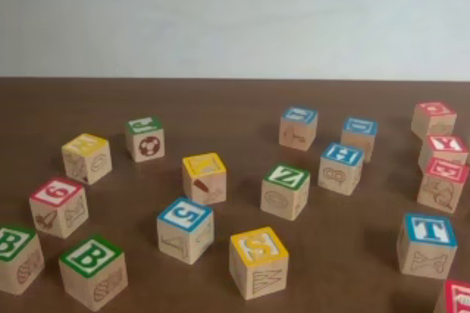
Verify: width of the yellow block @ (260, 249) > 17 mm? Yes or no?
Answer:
Yes.
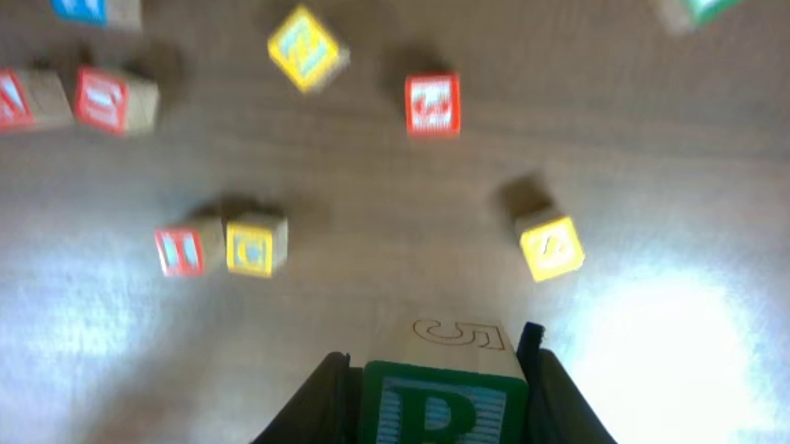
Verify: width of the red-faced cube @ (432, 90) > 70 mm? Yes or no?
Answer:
No.
